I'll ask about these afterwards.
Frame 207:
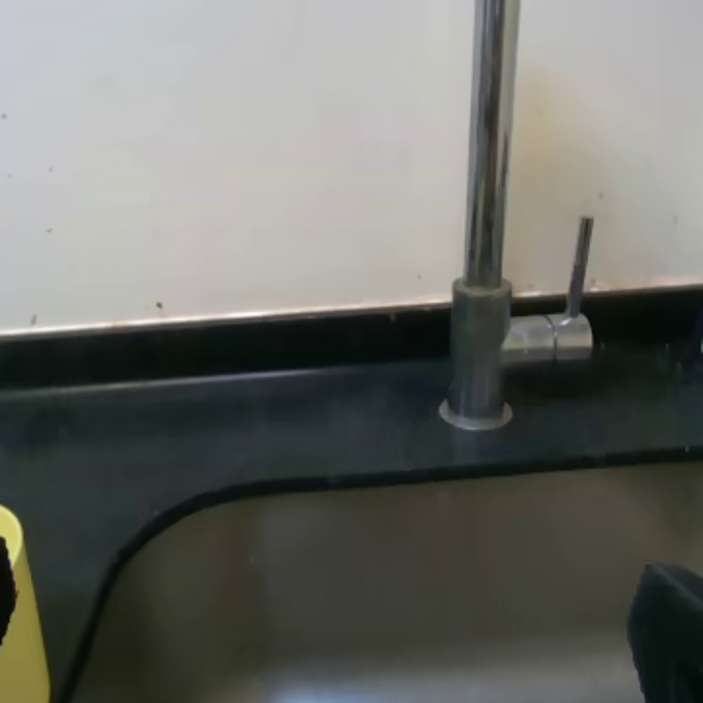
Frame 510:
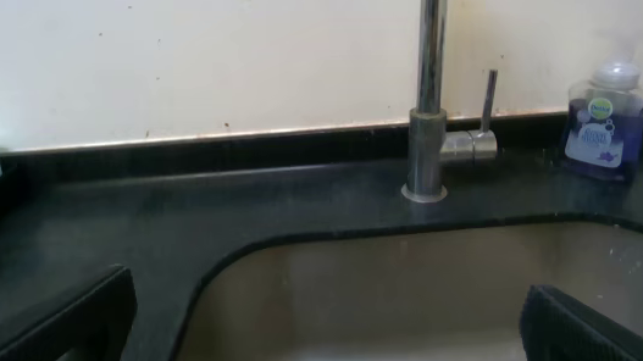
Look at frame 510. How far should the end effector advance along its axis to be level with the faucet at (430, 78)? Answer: 0.31 metres.
